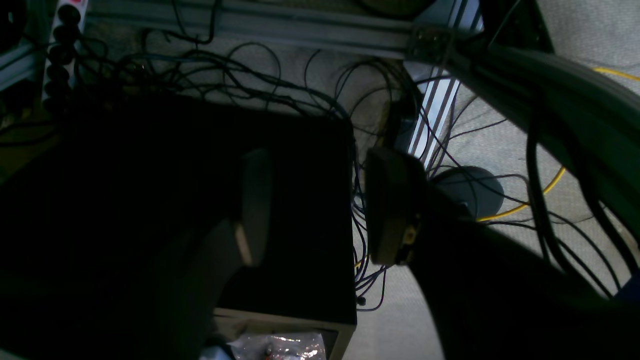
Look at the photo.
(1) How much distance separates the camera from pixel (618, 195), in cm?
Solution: It's roughly 17.2 cm from the lens.
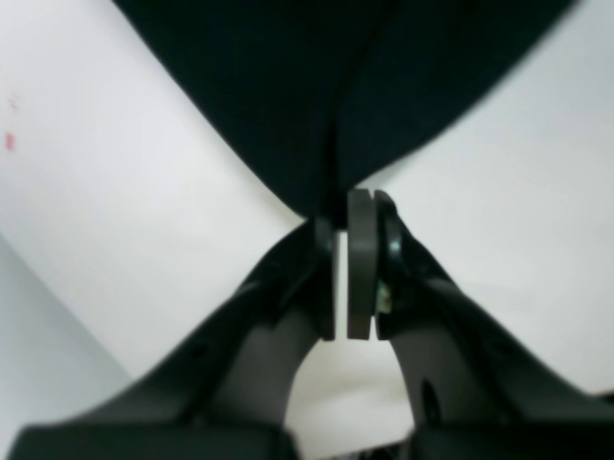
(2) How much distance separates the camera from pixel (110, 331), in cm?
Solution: It's roughly 40.3 cm from the lens.
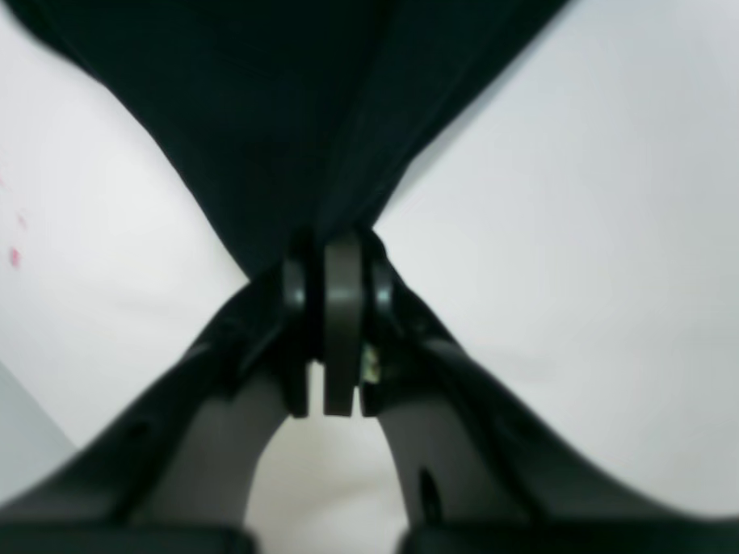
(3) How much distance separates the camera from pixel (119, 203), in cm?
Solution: It's roughly 24.7 cm from the lens.
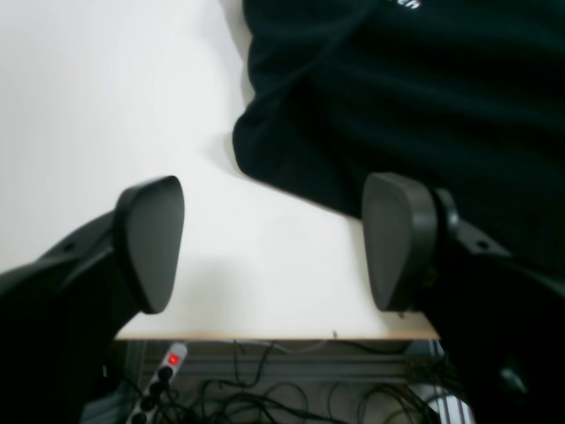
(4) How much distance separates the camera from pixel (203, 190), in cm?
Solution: It's roughly 22.2 cm from the lens.
